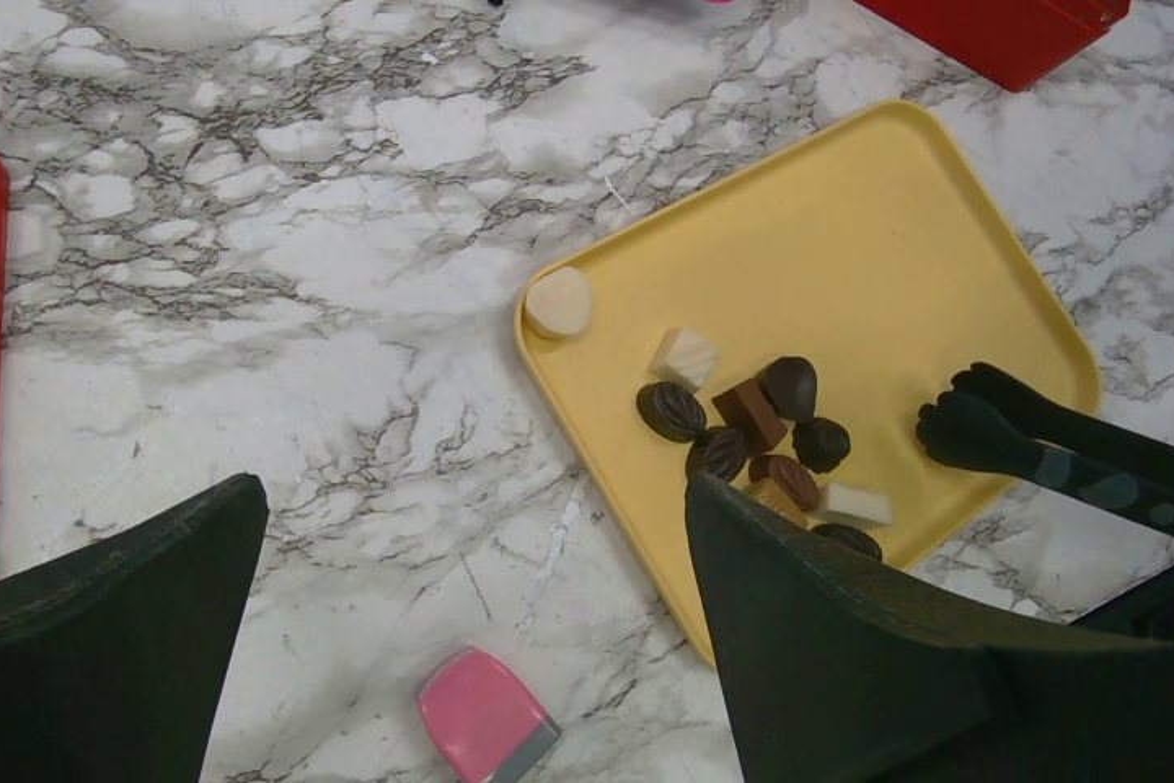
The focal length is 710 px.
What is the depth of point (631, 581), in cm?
33.3
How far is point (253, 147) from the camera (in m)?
0.336
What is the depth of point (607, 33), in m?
0.397
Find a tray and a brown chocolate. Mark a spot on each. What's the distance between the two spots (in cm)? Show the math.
Tray: pixel (843, 260), depth ≈ 39.6 cm
Brown chocolate: pixel (742, 406), depth ≈ 34.2 cm
Difference across the image ≈ 11.2 cm
Depth difference = 39.6 - 34.2 = 5.4 cm
Distance = sqrt(difference across the image^2 + depth difference^2) = sqrt(11.2^2 + 5.4^2) = 12.4 cm
